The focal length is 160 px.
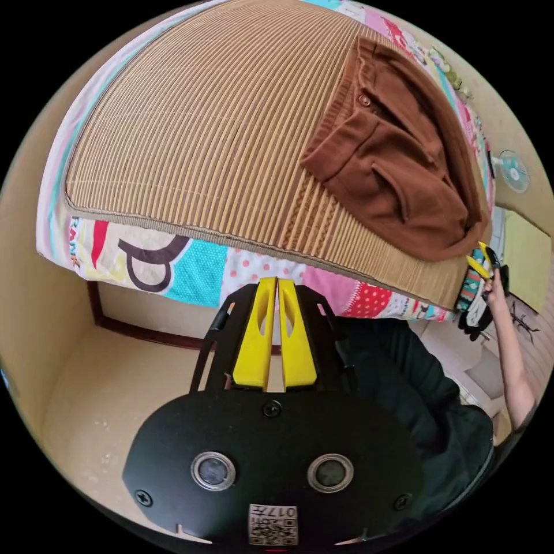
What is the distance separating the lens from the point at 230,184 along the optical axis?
16.9cm

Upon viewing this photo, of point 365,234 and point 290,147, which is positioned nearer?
point 290,147

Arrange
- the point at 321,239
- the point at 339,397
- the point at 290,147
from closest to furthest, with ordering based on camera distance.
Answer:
1. the point at 339,397
2. the point at 290,147
3. the point at 321,239

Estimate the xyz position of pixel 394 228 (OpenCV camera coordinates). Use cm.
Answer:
(20.8, -9.7, 23.9)

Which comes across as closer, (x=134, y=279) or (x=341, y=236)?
(x=134, y=279)

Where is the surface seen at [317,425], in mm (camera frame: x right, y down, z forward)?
(13, 47, 41)

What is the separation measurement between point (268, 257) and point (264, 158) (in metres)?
0.130

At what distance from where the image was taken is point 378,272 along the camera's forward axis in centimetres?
28.7

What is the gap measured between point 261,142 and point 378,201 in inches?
7.59

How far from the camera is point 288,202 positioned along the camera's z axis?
19.8 centimetres

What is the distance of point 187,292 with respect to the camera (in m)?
0.201

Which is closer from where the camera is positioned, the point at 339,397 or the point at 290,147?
the point at 339,397

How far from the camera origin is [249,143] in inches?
5.93

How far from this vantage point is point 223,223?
18.5 cm

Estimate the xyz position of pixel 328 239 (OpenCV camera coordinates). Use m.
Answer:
(0.077, -0.067, 0.238)

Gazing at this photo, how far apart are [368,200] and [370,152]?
78 mm

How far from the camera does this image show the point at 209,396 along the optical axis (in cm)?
4.8

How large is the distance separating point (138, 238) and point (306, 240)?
23.4 centimetres

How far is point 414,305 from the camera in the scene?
34.4 centimetres

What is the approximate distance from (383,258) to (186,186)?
1.131ft

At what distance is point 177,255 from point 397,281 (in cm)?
41.8

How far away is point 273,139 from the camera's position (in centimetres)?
15.5

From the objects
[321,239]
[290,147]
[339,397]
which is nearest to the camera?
[339,397]
